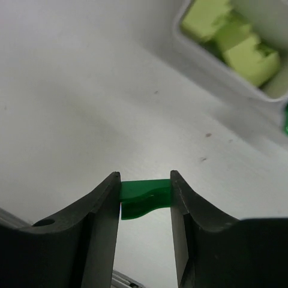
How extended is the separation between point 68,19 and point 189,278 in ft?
0.796

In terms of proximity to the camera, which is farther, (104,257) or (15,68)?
(15,68)

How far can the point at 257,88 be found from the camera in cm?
20.2

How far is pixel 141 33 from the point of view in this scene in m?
0.228

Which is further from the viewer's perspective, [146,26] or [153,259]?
[153,259]

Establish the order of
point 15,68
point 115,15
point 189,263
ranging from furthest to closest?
point 15,68 → point 115,15 → point 189,263

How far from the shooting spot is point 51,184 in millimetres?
278

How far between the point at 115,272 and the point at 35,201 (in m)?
0.135

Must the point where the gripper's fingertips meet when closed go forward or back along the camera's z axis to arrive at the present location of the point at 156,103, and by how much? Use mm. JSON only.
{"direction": "forward", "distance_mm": 95}

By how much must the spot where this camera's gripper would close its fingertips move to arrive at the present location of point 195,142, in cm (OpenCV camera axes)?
(5.3, -2.2, 10.2)

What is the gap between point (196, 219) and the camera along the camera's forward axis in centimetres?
7.3

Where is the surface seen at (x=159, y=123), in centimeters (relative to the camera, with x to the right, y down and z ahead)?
(1.7, -2.2, 24.9)

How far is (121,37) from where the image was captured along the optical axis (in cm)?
23.1

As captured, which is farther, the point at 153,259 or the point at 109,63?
the point at 153,259

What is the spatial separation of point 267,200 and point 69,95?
0.806 ft

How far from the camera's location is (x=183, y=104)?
0.242 metres

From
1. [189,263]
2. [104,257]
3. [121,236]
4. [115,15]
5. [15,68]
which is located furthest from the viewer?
[121,236]

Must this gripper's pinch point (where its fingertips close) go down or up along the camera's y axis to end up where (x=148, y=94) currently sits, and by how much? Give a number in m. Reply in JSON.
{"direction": "up", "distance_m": 0.071}

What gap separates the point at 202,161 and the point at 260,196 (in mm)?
79

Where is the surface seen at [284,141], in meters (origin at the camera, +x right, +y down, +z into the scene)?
(0.148, -0.002, 0.242)

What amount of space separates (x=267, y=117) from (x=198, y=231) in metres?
0.219

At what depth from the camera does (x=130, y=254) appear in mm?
293

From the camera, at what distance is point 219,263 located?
0.048 meters

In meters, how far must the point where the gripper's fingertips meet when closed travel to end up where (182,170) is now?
0.118

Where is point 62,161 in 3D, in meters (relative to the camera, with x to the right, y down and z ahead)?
(-0.091, 0.020, 0.269)

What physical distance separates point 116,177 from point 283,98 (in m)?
0.128

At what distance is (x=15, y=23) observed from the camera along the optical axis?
0.774ft
